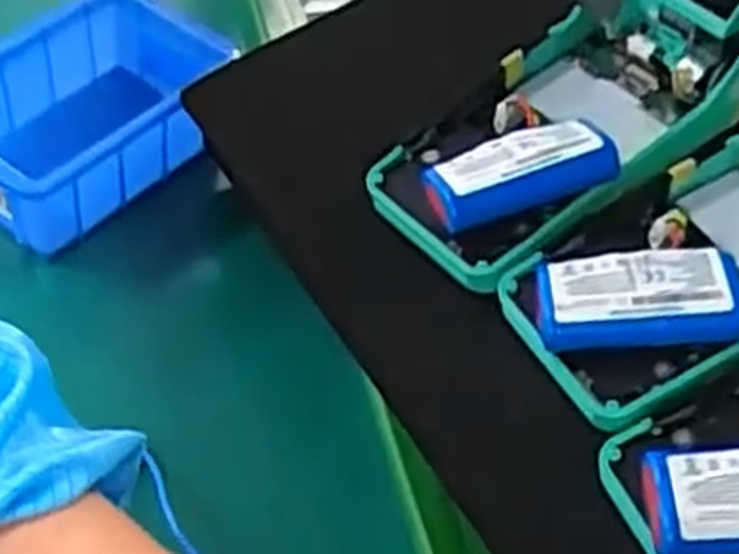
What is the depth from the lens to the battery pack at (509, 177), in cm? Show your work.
Opposite edges: (427, 202), (613, 143)
Physical size parallel to the image plane ≈ 7.4 cm
Size in pixels = √((613 - 427)² + (202 - 143)²) = 195 px
Focal length ≈ 1110 px
Distance from the camera = focal length × physical size / size in pixels = 1110 × 7.4 / 195 = 42.1 cm
